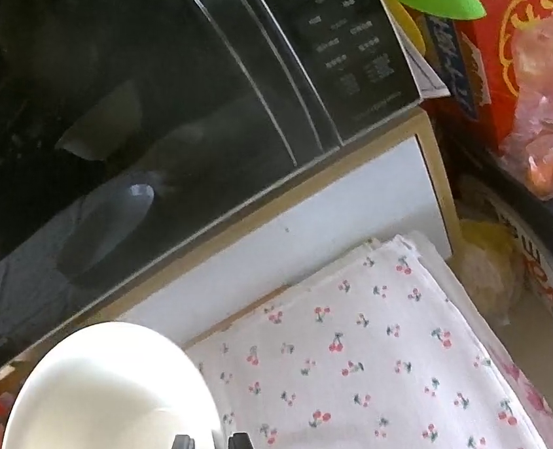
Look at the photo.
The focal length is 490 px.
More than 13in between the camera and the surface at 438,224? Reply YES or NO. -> YES.
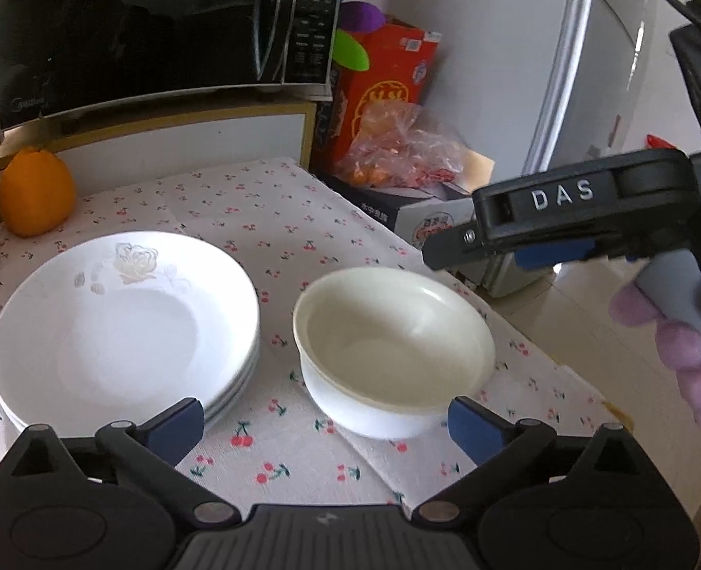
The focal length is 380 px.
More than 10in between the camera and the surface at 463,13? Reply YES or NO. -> YES.
